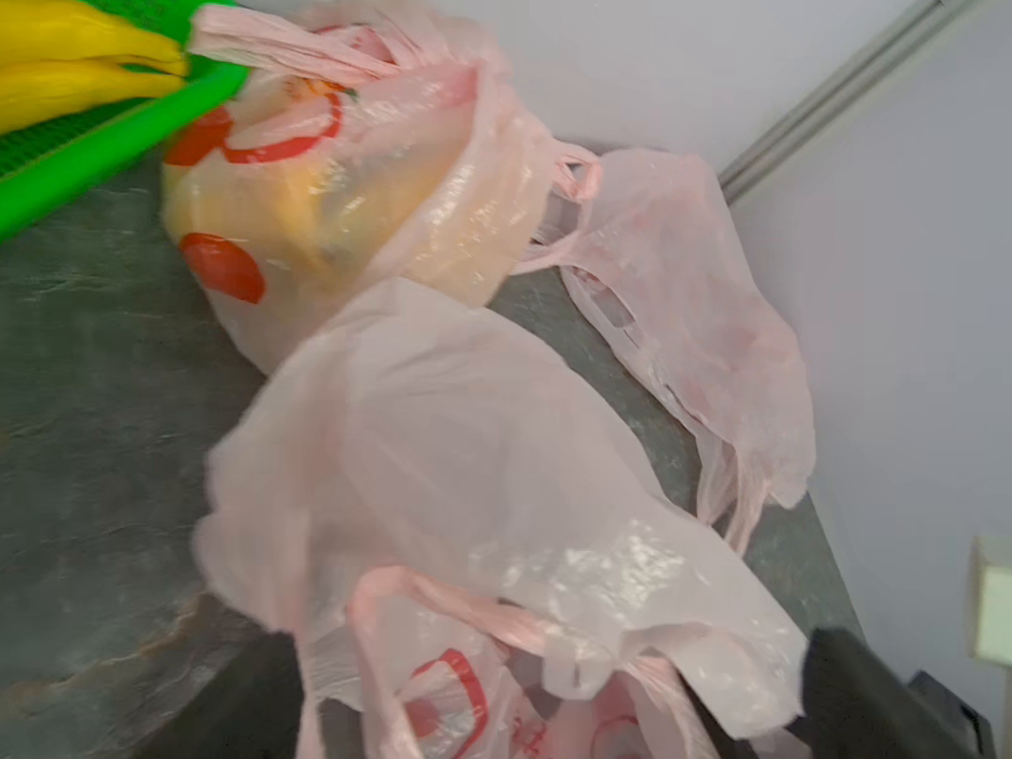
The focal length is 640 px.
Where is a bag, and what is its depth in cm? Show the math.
Location: (379, 164)
Edges: (162, 212), (519, 101)
Apparent size = √((519 − 162)² + (212 − 101)²) = 374 px
Real size ≈ 21.1 cm
Distance = focal length × real size ÷ apparent size = 640 × 21.1 ÷ 374 = 36.1 cm
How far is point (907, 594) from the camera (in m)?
0.660
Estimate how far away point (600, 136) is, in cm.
77.8
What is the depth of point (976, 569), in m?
0.174
